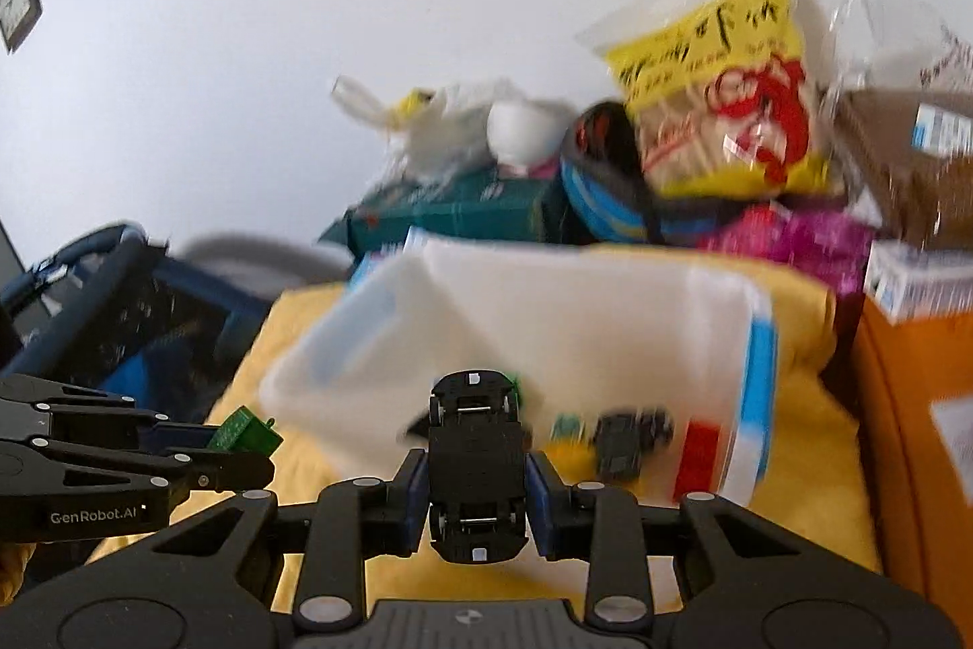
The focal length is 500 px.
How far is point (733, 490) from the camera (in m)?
0.162
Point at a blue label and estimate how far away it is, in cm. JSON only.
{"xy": [759, 378], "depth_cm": 19.3}
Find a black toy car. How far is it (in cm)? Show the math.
Pixel: (476, 466)
Edge pixels: (477, 371), (477, 563)
Size in the image = 563 - 371 = 192 px
Real size ≈ 5.6 cm
Distance from the camera = focal length × real size / size in the image = 500 × 5.6 / 192 = 14.6 cm
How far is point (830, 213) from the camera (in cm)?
37.2
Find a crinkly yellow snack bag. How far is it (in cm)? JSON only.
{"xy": [717, 94], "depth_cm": 39.2}
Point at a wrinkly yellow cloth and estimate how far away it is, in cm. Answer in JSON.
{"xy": [812, 424], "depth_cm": 29.2}
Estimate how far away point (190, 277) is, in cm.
71.2
